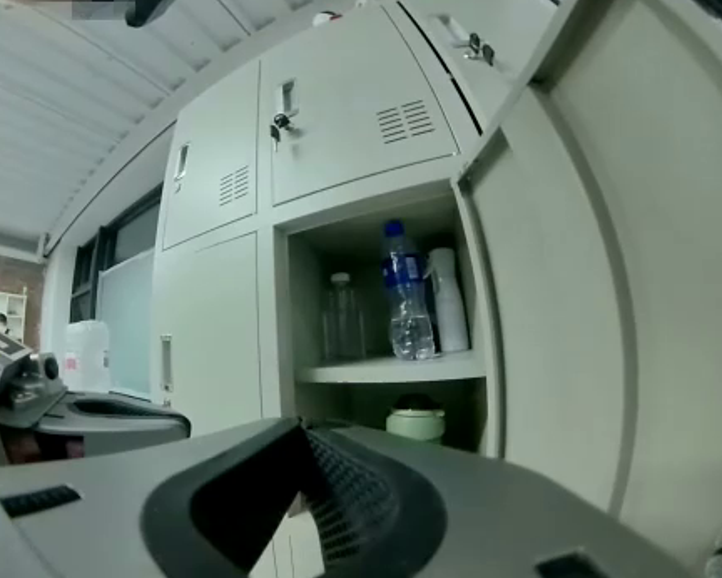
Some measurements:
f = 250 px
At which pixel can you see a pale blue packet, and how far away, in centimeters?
not found

From this vantage point, how far off is the point at <294, 207> in centimeters? Number only.
33.5

Point to a pale green lidded bowl, then give the depth in centimeters.
<416, 420>, 34.4 cm

